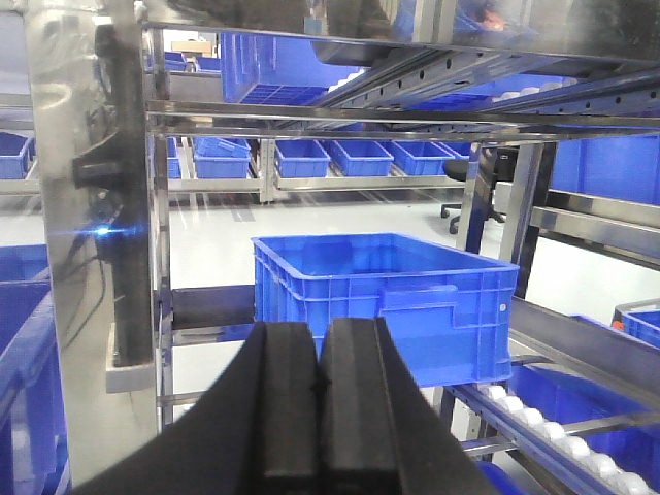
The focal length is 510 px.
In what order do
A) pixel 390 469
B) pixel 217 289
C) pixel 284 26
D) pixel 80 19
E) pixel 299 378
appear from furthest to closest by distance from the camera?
1. pixel 217 289
2. pixel 284 26
3. pixel 80 19
4. pixel 299 378
5. pixel 390 469

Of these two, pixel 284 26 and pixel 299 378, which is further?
pixel 284 26

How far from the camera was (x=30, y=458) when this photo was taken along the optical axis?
1.400ft

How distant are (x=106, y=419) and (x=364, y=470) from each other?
0.196 metres

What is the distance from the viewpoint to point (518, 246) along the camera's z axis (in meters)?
1.112

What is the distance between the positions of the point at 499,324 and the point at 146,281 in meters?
0.604

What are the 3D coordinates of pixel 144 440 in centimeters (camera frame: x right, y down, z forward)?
(-8.3, 10.3, 24.0)

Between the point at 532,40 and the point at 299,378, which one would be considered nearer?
the point at 299,378

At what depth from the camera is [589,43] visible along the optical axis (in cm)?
27.1

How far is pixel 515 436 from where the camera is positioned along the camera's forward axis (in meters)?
0.637

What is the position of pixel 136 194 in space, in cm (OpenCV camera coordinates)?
(-7.0, -1.1, 19.4)

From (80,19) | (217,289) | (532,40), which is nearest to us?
(80,19)

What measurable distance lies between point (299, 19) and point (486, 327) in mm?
585

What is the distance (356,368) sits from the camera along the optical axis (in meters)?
0.096

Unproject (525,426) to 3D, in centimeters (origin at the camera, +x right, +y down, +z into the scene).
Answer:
(24.9, 24.9, 62.6)

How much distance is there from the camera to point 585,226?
3.337 ft

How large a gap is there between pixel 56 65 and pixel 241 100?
1.698ft

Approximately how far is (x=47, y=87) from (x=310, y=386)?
16.7 centimetres

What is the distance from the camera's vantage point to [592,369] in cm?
82.9

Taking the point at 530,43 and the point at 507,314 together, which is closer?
the point at 530,43

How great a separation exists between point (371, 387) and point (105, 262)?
154mm

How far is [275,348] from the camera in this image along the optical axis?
0.344 feet

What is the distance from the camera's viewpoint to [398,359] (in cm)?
10.3
